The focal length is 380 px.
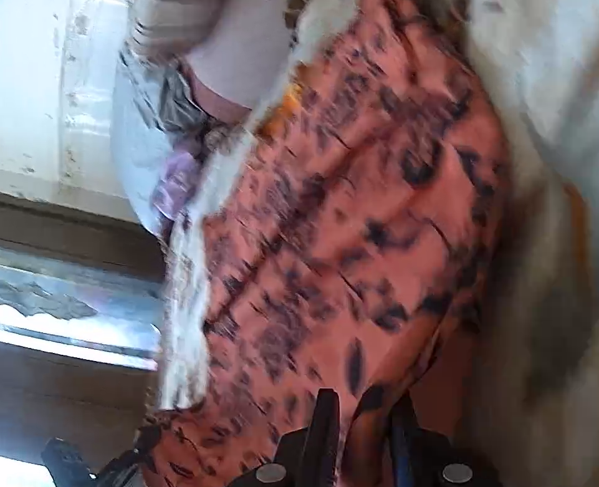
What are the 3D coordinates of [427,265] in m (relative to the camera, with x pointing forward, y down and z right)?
(0.186, 0.011, 0.064)

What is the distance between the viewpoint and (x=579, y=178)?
117 millimetres

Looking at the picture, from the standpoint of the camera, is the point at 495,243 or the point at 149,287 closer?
the point at 495,243

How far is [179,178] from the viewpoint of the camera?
2.840 feet

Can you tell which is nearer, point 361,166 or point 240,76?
point 361,166

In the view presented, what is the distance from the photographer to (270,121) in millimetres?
511

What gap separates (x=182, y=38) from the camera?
1.995 ft

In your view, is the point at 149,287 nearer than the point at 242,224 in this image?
No

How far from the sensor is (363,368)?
20.7 cm

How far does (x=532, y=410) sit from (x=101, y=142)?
1.462 m

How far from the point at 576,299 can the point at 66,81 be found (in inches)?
52.90

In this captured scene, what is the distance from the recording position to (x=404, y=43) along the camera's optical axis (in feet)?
0.803

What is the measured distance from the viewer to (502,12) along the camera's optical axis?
178mm

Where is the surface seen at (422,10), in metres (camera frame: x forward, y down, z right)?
(0.256, -0.192, 0.089)

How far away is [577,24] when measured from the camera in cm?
12.9

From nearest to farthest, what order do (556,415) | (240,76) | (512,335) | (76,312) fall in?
(556,415) < (512,335) < (240,76) < (76,312)

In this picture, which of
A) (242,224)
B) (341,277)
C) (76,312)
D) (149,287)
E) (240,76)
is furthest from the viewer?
(149,287)

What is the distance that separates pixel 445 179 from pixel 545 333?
9.6cm

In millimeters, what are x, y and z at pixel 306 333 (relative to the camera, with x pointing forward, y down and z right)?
(281, 67, 5)

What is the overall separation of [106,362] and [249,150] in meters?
1.049

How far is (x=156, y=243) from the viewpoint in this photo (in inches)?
60.40

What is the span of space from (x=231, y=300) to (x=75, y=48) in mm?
991
